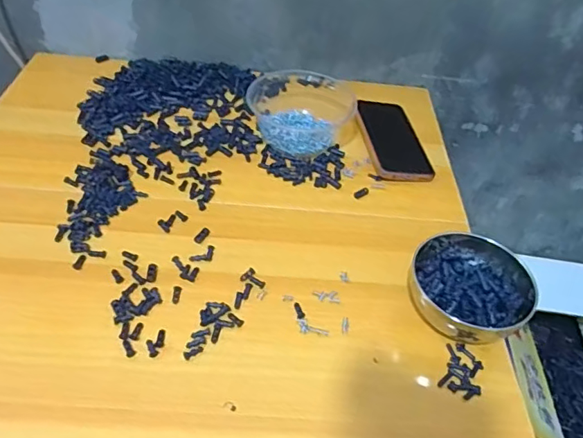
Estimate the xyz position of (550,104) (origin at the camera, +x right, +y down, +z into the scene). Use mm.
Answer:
(421, -186, 833)

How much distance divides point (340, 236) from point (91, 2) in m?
0.506

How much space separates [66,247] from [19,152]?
0.556 ft

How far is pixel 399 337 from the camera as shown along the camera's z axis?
473mm

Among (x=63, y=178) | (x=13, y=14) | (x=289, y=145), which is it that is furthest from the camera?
(x=13, y=14)

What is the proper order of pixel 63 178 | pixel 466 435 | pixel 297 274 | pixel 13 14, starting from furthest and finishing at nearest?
pixel 13 14, pixel 63 178, pixel 297 274, pixel 466 435

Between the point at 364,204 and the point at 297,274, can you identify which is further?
the point at 364,204

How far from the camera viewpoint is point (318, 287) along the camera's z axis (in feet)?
1.660

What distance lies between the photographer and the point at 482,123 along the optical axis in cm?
86.0

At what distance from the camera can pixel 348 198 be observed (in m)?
0.607

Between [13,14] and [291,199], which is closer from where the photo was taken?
[291,199]

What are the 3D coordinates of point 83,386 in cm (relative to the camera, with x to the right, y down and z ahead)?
(-16.6, 13.4, 41.4)

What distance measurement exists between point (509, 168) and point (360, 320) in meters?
0.573

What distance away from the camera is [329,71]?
2.640 feet

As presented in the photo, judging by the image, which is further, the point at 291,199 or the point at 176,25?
the point at 176,25

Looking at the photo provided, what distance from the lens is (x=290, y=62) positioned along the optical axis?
2.621 feet

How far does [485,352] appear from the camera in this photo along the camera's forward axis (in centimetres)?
46.9

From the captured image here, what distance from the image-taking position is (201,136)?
664mm

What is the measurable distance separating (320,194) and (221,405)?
27.9 centimetres

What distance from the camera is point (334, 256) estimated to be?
53.5 cm

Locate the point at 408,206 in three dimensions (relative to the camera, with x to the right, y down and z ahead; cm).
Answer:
(13.8, -1.4, 60.6)

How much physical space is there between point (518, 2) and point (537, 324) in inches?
26.72

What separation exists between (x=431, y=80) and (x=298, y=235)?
410 millimetres
